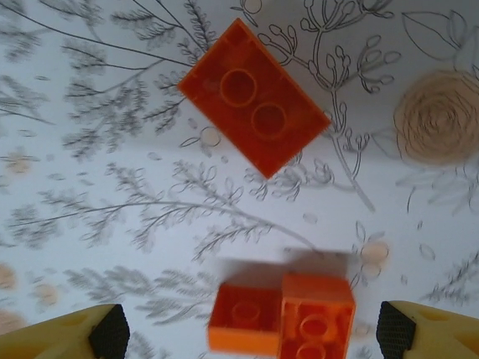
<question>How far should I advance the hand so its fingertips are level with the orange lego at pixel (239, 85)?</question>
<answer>2 inches</answer>
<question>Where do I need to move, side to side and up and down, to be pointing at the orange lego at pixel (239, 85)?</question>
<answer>0 inches left / 2 inches up</answer>
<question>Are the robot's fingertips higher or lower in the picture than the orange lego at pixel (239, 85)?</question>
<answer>lower</answer>
